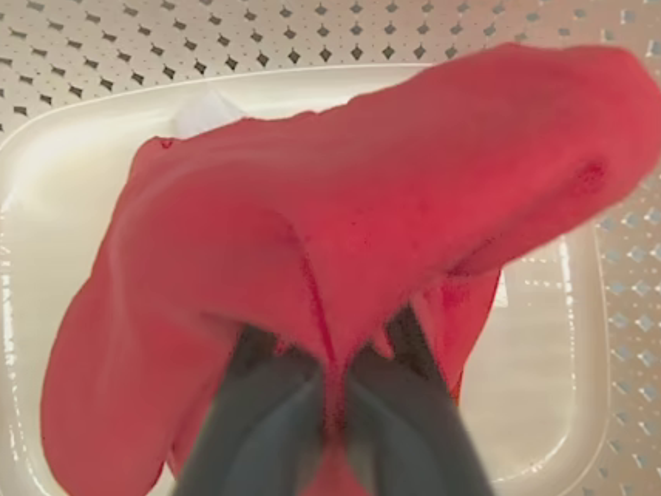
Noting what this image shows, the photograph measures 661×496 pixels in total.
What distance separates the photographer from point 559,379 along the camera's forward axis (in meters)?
0.290

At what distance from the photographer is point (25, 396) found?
269mm

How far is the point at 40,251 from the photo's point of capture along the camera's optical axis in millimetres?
265

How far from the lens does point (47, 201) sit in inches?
10.38

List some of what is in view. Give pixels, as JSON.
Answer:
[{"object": "clothes", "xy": [349, 207]}]

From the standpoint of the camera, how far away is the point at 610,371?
275 mm

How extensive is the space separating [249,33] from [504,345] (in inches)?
5.91

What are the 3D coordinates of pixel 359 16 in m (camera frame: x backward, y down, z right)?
(-0.225, -0.071, 0.009)

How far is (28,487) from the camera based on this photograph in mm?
267

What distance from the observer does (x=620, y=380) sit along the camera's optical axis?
0.884ft

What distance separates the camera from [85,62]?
0.240 meters

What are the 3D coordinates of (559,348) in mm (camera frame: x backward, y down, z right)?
(-290, 38, 88)
